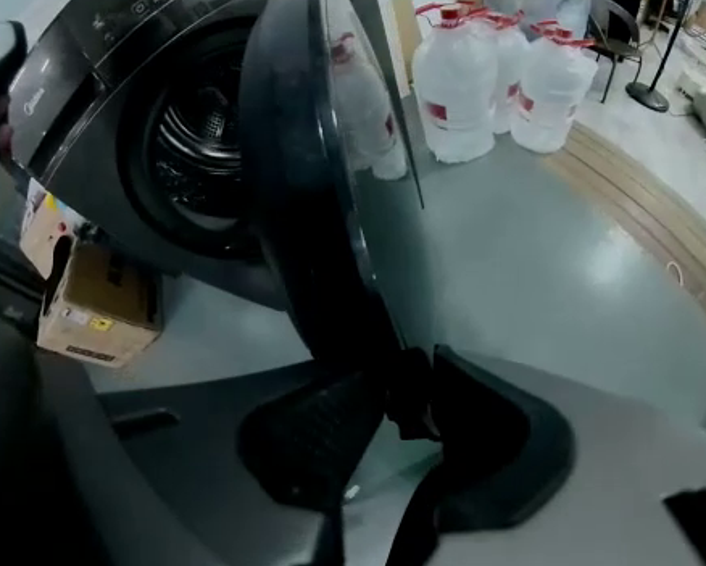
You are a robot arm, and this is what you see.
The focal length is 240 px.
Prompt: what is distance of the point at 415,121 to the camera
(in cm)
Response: 91.3 cm.

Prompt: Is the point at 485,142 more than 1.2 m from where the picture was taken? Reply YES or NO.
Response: NO.

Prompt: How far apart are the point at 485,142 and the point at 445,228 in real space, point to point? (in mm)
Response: 379 mm.

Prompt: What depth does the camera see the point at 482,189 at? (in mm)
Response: 699 mm.

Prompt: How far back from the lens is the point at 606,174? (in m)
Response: 0.588 m.

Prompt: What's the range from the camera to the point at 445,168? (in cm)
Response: 76.9 cm.

